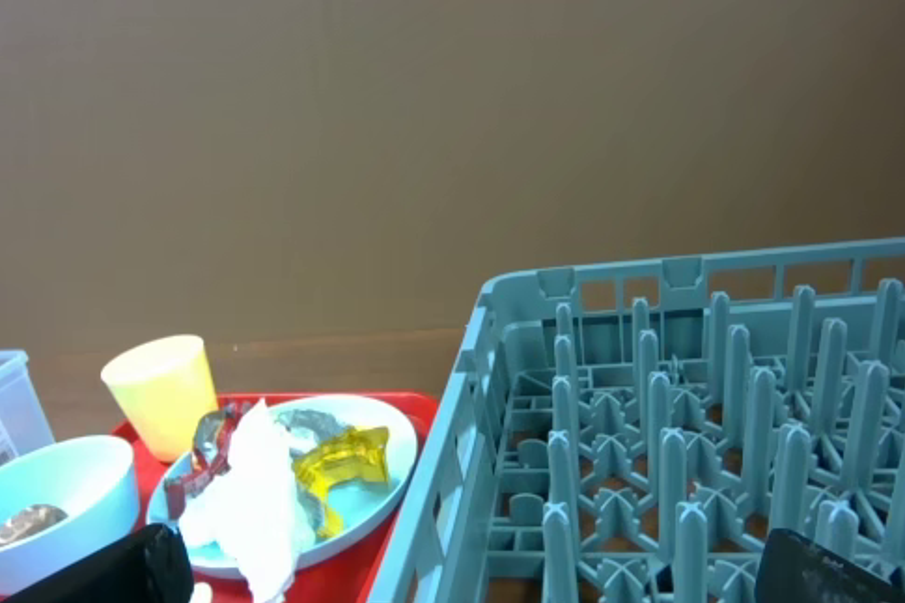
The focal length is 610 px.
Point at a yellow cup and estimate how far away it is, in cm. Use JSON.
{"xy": [157, 376], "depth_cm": 44.4}
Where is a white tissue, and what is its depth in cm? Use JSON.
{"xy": [247, 516], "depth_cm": 33.9}
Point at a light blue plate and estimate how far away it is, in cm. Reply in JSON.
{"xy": [364, 503], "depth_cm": 38.3}
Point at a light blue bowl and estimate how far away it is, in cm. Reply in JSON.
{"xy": [73, 476], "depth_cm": 42.6}
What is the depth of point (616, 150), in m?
0.558
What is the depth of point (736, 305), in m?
0.450
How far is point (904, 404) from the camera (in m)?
0.369
